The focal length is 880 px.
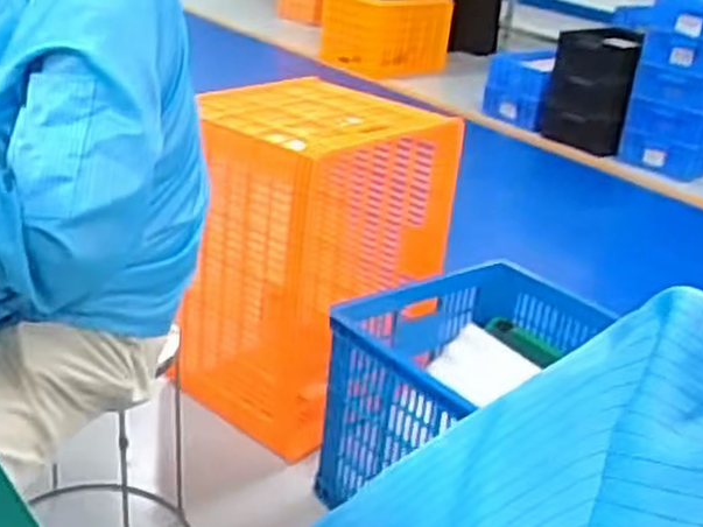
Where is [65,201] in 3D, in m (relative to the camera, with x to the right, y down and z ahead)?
(-0.261, -0.057, 0.794)

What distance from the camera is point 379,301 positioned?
1.530 m

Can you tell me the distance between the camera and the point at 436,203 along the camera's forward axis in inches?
70.74

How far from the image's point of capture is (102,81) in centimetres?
79.8

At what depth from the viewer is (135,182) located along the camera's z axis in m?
0.838

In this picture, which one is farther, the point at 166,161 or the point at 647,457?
the point at 166,161

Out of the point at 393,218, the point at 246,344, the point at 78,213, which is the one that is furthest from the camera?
the point at 393,218

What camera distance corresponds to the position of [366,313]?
4.974 feet

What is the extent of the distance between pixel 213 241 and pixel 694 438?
1475mm

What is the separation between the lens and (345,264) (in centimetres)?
200.5

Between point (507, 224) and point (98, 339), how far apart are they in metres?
1.973

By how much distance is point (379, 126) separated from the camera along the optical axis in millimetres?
1632

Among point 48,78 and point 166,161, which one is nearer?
point 48,78

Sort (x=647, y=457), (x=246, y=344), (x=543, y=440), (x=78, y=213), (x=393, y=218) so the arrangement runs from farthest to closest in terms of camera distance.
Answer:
(x=393, y=218), (x=246, y=344), (x=78, y=213), (x=543, y=440), (x=647, y=457)

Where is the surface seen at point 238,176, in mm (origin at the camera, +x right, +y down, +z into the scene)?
(-204, -157, 1580)

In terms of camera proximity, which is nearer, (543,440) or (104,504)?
(543,440)

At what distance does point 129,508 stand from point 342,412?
0.409m

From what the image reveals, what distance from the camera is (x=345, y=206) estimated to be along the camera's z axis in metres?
1.893

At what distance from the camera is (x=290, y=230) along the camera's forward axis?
59.69 inches

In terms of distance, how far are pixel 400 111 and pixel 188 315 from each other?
1.917 ft

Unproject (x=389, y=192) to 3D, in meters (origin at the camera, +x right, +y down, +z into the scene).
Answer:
(0.082, -0.150, 1.873)

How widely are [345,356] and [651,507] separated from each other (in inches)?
50.07

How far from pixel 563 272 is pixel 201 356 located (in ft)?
4.674
